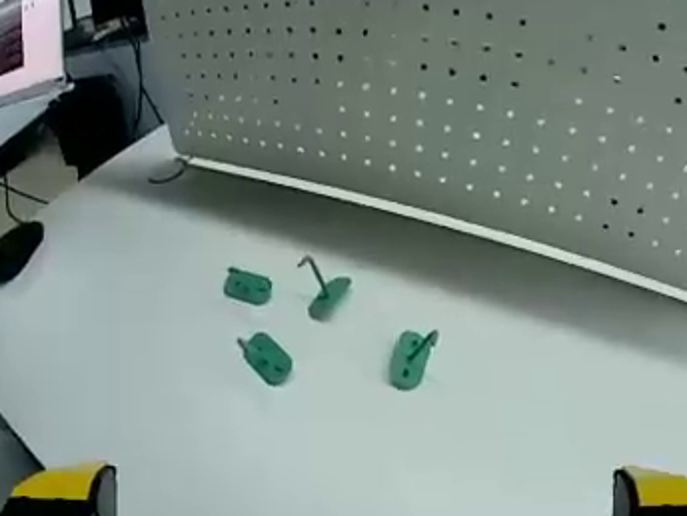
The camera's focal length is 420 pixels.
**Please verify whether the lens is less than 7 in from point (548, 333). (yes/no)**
no

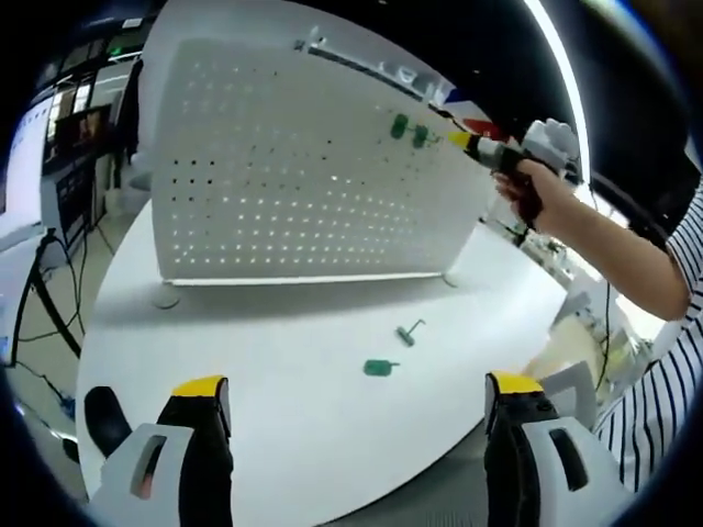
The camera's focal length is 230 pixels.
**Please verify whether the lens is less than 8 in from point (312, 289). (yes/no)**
no

